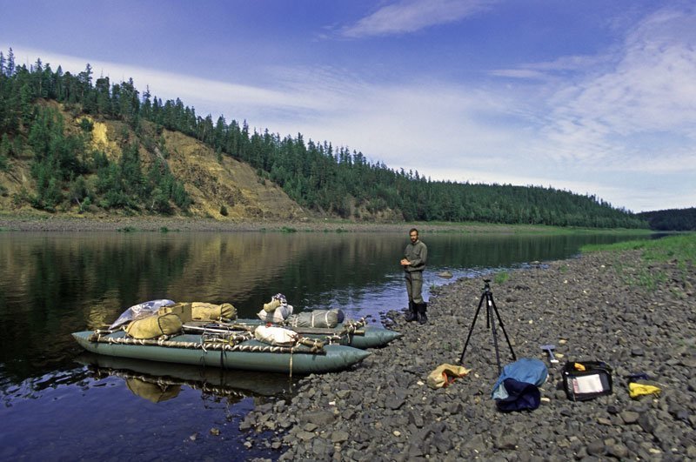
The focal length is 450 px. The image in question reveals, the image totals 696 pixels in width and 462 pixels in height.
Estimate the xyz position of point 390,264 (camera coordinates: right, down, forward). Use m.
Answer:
(3.89, 3.13, 41.53)

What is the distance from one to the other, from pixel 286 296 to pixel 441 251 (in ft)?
128

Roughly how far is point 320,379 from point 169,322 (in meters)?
5.39

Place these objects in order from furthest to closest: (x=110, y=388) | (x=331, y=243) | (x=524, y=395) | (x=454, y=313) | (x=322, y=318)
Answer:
1. (x=331, y=243)
2. (x=454, y=313)
3. (x=322, y=318)
4. (x=110, y=388)
5. (x=524, y=395)

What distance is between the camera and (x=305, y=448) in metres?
8.25

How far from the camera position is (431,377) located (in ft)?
33.0

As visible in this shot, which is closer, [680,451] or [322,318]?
[680,451]

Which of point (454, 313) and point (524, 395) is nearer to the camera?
point (524, 395)

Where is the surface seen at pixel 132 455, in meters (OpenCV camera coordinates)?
(-4.15, 4.33, 8.69)

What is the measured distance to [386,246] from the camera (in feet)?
218

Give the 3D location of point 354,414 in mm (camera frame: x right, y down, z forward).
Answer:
(134, 3783, 9289)

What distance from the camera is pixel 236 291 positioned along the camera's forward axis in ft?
84.0

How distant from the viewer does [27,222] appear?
71938 millimetres

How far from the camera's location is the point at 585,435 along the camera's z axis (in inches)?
279

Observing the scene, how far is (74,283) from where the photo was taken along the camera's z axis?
87.5 ft

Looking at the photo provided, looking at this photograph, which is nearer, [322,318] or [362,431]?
[362,431]

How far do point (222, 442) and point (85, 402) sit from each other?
451cm

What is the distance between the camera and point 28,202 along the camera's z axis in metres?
79.8

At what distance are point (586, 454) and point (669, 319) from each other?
297 inches

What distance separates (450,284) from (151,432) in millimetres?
22878

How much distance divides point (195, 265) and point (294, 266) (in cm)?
792

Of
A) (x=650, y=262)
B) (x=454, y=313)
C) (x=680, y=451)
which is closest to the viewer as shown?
(x=680, y=451)

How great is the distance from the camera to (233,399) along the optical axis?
11430 mm
